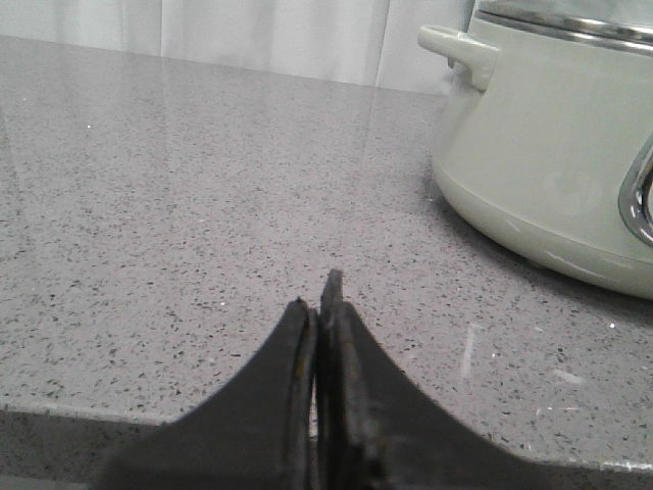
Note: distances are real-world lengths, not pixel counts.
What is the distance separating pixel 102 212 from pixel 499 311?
0.24m

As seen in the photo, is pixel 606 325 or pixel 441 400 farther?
pixel 606 325

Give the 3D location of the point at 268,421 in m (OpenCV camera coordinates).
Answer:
(-0.008, 0.027, 0.067)

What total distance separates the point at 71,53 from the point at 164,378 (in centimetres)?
65.1

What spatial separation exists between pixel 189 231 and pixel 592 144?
22.5cm

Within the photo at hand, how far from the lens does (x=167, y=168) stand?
1.246ft

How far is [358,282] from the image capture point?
10.75 inches

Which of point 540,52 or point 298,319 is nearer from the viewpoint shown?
point 298,319

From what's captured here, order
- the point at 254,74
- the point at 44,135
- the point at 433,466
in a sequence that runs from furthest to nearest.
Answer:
the point at 254,74 → the point at 44,135 → the point at 433,466

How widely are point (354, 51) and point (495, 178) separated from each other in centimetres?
50.0

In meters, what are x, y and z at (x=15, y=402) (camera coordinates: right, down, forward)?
(-0.110, 0.064, 0.178)

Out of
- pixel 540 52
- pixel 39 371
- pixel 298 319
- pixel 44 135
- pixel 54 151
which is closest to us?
pixel 298 319

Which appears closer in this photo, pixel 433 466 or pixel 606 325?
pixel 433 466

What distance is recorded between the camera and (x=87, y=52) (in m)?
0.72

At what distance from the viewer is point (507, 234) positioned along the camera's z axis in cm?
29.5

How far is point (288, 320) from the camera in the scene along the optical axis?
0.367 ft

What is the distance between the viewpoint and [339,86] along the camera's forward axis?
0.73 meters

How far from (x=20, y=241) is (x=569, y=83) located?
297 mm

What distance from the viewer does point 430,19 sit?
0.71 meters

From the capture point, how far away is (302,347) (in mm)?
103

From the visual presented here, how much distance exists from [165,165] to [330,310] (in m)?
0.30

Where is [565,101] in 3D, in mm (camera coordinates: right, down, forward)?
(121, -61, 257)

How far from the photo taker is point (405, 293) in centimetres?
26.9
